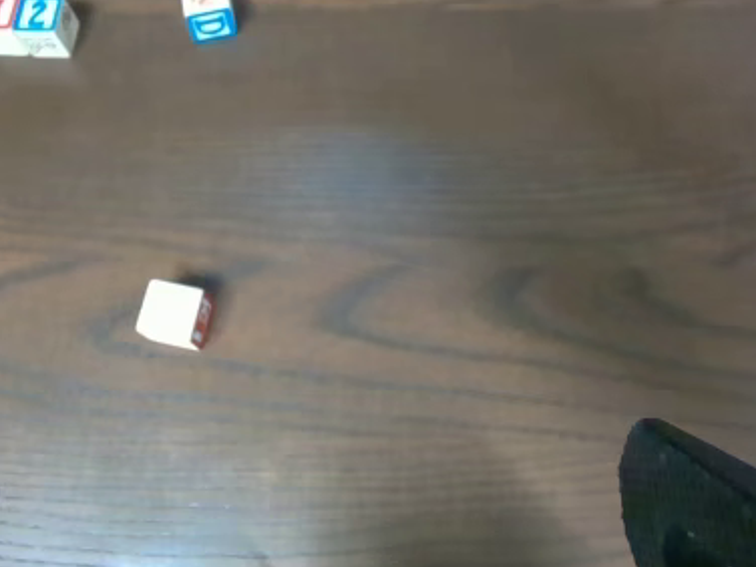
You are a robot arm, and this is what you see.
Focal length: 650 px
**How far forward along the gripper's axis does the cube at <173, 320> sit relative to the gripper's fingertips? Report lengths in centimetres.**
Approximately 22.9 cm.

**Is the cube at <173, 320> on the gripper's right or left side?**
Left.

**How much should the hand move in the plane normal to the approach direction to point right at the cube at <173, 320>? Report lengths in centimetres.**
6.7 cm to the left, 11.7 cm down.

